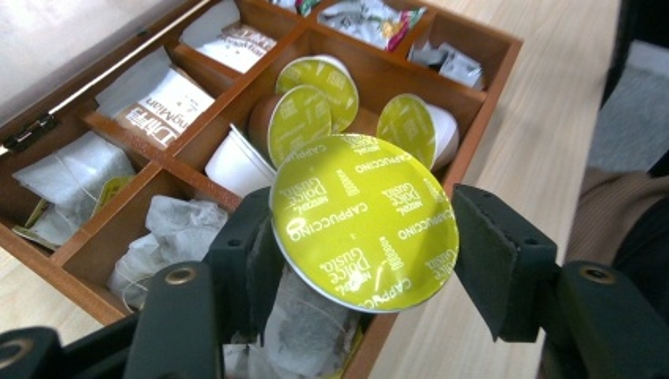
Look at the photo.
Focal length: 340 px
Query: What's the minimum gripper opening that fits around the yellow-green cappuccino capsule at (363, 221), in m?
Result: 0.052
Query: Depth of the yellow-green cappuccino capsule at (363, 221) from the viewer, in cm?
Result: 8.7
